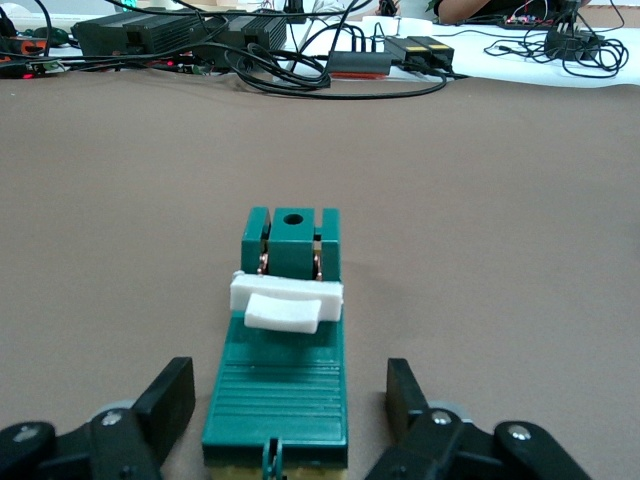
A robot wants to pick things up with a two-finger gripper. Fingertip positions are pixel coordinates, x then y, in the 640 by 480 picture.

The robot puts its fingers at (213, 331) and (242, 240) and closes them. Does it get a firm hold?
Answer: No

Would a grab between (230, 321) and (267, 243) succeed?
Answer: No

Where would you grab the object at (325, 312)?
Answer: [[211, 325], [364, 320]]

